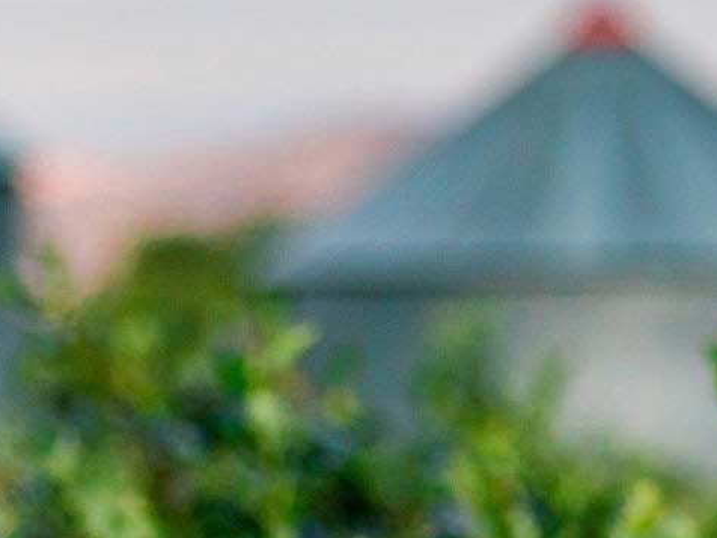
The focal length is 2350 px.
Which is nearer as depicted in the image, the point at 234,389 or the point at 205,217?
the point at 234,389

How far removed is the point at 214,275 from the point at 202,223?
44.5 ft

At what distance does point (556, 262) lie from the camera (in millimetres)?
20036

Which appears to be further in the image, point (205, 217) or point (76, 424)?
point (205, 217)

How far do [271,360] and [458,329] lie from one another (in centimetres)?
93

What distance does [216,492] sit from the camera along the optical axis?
427 cm

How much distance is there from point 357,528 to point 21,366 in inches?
28.8

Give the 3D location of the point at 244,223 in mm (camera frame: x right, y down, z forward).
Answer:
(-2934, -1164, 60587)

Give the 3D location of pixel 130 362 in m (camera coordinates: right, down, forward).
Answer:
(-0.44, 0.18, 4.50)

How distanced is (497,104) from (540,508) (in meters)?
17.8

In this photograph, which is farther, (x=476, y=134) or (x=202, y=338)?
(x=476, y=134)

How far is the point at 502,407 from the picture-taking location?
15.1 feet

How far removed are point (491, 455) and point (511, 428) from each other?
43 cm

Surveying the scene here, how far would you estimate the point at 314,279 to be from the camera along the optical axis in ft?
68.5

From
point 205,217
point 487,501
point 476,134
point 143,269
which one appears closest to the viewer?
point 487,501

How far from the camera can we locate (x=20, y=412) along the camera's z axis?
6.28 meters

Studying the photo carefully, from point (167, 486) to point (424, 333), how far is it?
602 inches

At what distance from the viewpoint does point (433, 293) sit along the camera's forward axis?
20.4 metres

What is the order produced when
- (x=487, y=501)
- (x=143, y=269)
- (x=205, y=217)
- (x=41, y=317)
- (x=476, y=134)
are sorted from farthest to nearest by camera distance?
(x=205, y=217)
(x=143, y=269)
(x=476, y=134)
(x=41, y=317)
(x=487, y=501)

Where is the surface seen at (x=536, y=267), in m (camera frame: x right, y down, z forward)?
(1.49, -0.01, 20.11)

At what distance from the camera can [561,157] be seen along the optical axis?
21.1m

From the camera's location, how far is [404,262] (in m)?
20.6

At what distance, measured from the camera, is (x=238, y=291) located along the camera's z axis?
14.4 feet
